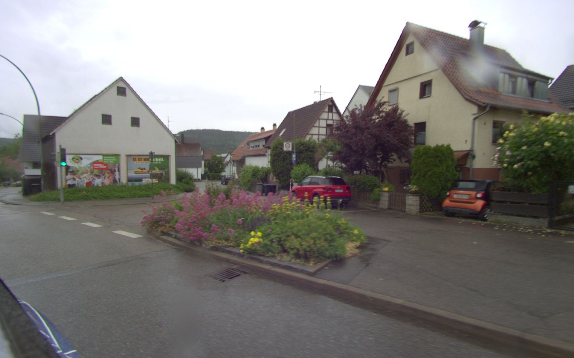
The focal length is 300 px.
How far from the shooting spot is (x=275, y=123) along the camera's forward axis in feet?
147

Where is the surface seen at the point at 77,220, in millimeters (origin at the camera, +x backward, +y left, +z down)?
(-11092, 7612, 1558)

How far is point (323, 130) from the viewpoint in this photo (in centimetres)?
2916

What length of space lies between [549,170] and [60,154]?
932 inches

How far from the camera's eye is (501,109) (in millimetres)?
13884

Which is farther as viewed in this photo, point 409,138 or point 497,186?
point 409,138

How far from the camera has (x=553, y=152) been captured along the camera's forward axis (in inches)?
313

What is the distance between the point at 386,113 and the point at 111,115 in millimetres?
21099

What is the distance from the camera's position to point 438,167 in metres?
12.5

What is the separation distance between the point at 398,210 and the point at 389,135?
12.2ft

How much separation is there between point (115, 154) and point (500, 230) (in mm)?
25727

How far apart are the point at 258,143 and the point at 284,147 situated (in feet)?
68.1

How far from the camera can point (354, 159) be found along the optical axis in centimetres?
1443

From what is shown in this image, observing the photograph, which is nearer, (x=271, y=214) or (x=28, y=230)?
(x=271, y=214)

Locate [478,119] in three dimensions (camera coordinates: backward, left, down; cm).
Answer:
(-1330, -875, -256)

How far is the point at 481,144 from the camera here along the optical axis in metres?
13.4

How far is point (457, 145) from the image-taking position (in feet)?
46.6

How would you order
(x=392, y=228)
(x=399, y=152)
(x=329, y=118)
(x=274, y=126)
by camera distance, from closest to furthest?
(x=392, y=228), (x=399, y=152), (x=329, y=118), (x=274, y=126)

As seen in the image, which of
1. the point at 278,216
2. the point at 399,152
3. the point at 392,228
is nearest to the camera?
the point at 278,216

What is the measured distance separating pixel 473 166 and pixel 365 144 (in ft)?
16.0

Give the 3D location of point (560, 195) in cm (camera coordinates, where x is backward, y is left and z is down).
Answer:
(-813, -756, 47)

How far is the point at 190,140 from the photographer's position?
65.5 metres

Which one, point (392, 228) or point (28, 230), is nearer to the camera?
point (392, 228)
